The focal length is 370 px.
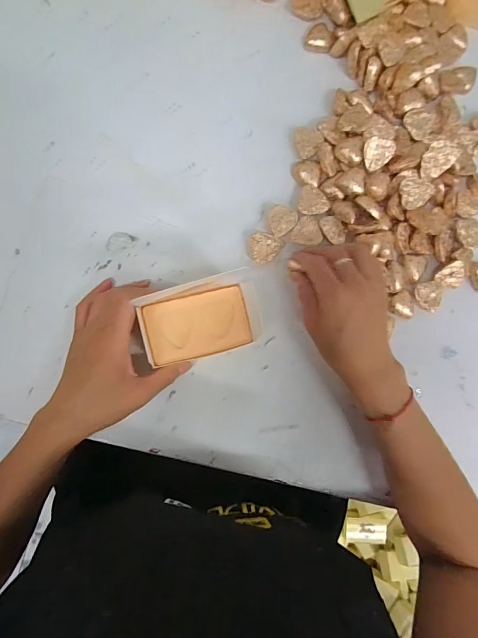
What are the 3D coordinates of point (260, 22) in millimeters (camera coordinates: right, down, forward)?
(24, -327, 409)

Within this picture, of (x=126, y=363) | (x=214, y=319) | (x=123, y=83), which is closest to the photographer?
(x=126, y=363)

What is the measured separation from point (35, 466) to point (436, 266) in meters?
0.439

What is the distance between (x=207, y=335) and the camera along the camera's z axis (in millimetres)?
349

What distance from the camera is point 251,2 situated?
0.407 meters

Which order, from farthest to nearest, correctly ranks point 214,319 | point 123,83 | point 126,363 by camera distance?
point 123,83 → point 214,319 → point 126,363

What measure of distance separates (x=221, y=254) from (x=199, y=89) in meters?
0.180

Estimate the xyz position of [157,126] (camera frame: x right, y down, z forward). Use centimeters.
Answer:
(-8.5, -20.2, 38.7)

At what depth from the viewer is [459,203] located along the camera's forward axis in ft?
1.383

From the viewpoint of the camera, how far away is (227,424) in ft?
1.233

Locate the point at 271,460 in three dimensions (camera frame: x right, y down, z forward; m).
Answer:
(0.033, 0.144, 0.378)

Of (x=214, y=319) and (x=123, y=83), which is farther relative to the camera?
(x=123, y=83)

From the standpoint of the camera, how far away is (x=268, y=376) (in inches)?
15.14

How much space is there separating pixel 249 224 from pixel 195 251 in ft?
0.215

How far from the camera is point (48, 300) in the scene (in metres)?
0.354

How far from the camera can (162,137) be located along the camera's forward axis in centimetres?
38.6

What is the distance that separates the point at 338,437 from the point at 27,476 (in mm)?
287

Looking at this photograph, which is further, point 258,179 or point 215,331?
point 258,179

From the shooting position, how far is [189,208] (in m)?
0.383

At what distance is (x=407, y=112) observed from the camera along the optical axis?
408mm

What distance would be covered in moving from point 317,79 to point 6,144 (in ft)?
1.089

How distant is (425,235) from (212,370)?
0.272 metres
